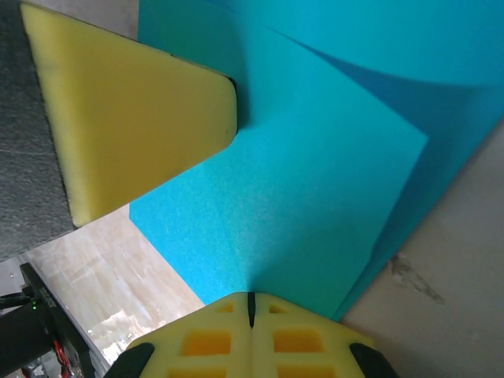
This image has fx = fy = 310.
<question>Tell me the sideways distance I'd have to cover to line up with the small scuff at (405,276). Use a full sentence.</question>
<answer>The left/right displacement of the small scuff at (405,276) relative to the tool tip is 2.9 centimetres to the right.</answer>
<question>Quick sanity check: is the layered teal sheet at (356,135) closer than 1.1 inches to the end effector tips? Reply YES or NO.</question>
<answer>NO.</answer>
